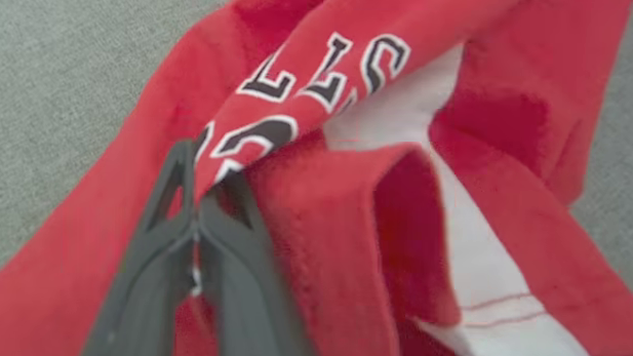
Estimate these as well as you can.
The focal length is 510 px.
How do point (619, 156) and point (29, 212) compare, which is closer to the camera?
=> point (29, 212)
What's the camera depth reading for point (71, 143) (mm)?
=> 166 mm
Say the depth of point (129, 25). (in mm)
=> 194 mm
I'd like the distance from the camera to point (608, 170). (in mm)
=> 201 mm
How far is point (83, 116) from where the picture was taken (mm)?
=> 172 mm
Camera distance of point (132, 48) (mm)?
=> 188 mm
Point (71, 143) to point (132, 48), how far (mm)?
=> 48 mm
